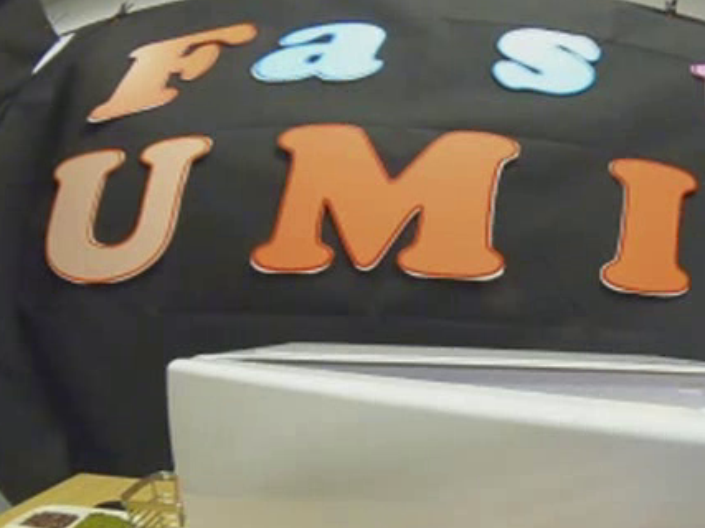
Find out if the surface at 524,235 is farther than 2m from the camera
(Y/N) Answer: N.
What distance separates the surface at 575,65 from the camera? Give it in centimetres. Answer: Approx. 86.2cm.
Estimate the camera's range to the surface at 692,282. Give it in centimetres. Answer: Approx. 75.1cm.
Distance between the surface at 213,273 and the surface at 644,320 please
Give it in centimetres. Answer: Approx. 70.3cm.
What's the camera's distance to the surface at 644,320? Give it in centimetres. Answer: Approx. 74.6cm.
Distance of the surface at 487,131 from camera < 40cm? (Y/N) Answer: N.
